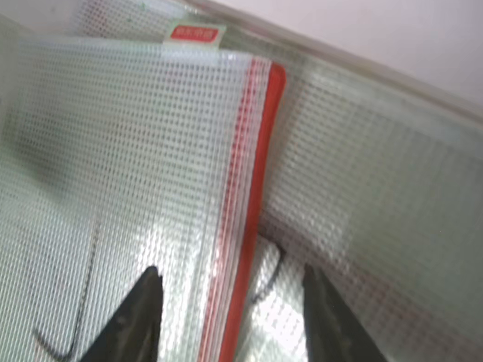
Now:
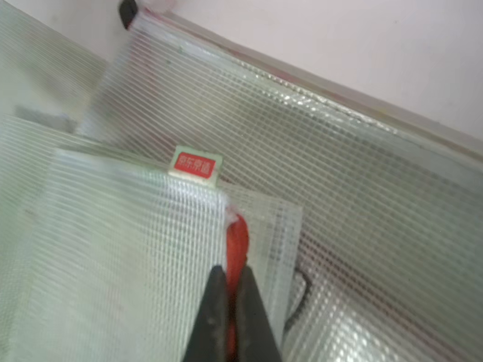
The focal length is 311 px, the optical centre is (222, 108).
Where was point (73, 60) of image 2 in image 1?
[11, 39]
